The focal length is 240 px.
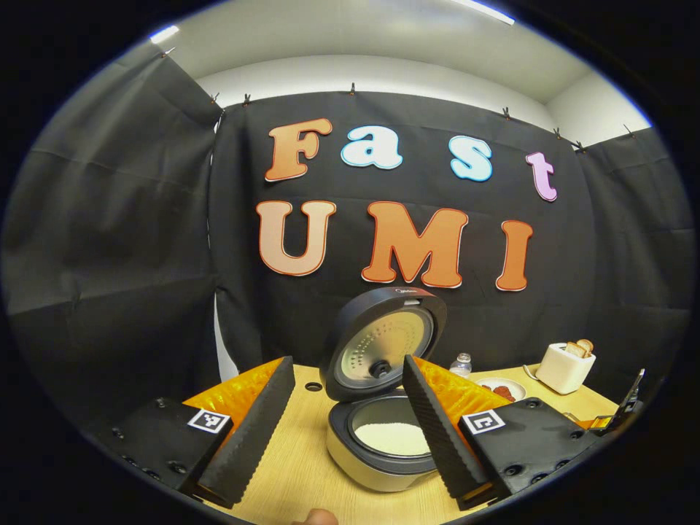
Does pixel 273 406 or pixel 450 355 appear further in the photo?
pixel 450 355

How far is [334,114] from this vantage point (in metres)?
0.787

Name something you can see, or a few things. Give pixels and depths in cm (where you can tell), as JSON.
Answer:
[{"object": "rice cooker", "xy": [382, 408], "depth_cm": 36.7}, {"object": "tabletop", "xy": [302, 467]}]

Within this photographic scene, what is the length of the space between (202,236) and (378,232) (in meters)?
0.699

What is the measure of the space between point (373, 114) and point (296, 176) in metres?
0.442

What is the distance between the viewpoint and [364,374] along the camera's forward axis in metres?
0.355

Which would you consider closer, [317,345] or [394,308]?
[394,308]

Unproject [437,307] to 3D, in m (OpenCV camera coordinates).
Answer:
(0.142, 0.082, 0.353)

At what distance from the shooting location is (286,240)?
824 millimetres

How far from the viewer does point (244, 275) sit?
0.887 meters

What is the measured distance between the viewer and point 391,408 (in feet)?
1.219

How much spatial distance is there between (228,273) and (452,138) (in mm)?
1105

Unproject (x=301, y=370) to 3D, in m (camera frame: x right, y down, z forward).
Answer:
(-0.175, 0.442, 0.749)

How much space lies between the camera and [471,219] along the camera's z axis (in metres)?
0.745

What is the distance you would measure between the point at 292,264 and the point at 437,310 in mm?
596

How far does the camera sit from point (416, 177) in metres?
0.762

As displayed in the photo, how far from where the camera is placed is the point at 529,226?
719 mm

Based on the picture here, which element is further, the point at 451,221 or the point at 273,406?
the point at 451,221
